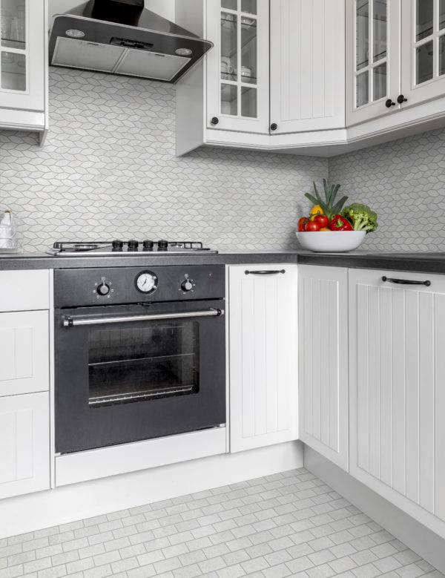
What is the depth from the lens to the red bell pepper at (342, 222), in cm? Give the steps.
Edge pixels: (328, 226), (352, 226)
Physical size parallel to the image plane ≈ 10.7 cm
Apparent size = 352 - 328 = 24 px
Focal length ≈ 490 px
Distance = focal length × physical size / apparent size = 490 × 10.7 / 24 = 218.5 cm
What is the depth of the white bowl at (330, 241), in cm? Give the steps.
Edge pixels: (296, 238), (364, 238)
Physical size parallel to the image plane ≈ 29.9 cm
Apparent size = 364 - 296 = 68 px
Distance = focal length × physical size / apparent size = 490 × 29.9 / 68 = 215.5 cm
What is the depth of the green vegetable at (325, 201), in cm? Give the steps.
Edge pixels: (313, 184), (343, 206)
Physical size parallel to the image plane ≈ 18.7 cm
Apparent size = √((343 - 313)² + (206 - 184)²) = 37 px
Distance = focal length × physical size / apparent size = 490 × 18.7 / 37 = 247.6 cm
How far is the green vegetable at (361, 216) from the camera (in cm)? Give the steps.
Edge pixels: (341, 215), (377, 215)
Physical size parallel to the image plane ≈ 16.4 cm
Apparent size = 377 - 341 = 36 px
Distance = focal length × physical size / apparent size = 490 × 16.4 / 36 = 223.2 cm
